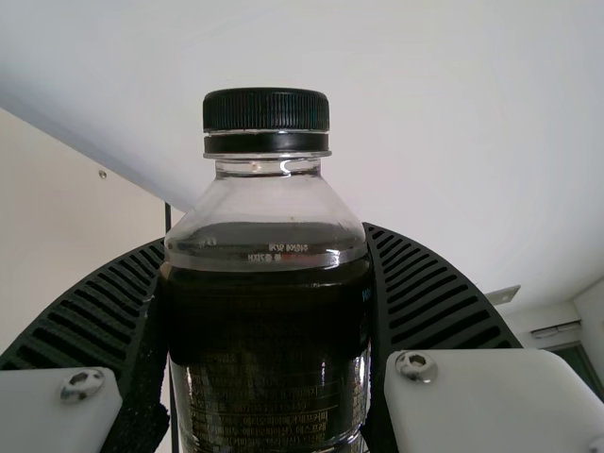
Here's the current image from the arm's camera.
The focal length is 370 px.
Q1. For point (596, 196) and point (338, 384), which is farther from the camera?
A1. point (596, 196)

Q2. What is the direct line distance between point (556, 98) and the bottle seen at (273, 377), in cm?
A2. 77.5

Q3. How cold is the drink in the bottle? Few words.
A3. Can't tell from the photo

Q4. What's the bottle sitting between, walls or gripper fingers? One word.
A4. Fingers

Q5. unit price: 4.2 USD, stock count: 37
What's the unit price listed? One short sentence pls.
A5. The unit price is 4.2 USD.

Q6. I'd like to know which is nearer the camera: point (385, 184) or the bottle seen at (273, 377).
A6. bottle seen at (273, 377)

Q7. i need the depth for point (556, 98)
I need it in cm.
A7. 65.4

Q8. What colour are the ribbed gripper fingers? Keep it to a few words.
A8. Black

